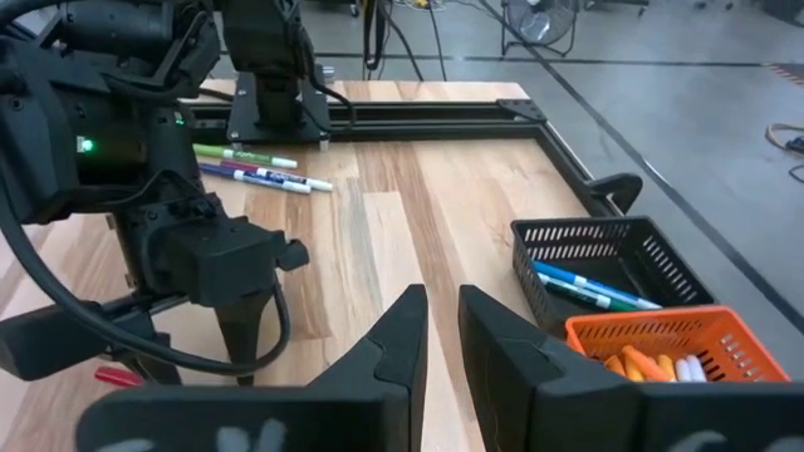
> Scanning the picture right to left like Arabic text, which would you reach first, the white cap at x=278, y=162 or the marker at x=562, y=275?
the marker
> Which direction should the white cap at x=278, y=162 be nudged, left or right, to bring it sideways toward the marker at x=562, y=275 in the picture?
right
> Would the test x > width / 2 evaluate to true for the black slotted bin at x=612, y=250?
yes
> Would a gripper entering from the right border of the photo reach the adjoining orange bin at x=701, y=332 sooner than one entering from the left border?
yes
> Would pulling the black slotted bin at x=612, y=250 to the right bring it closer to the centre of the photo?
no
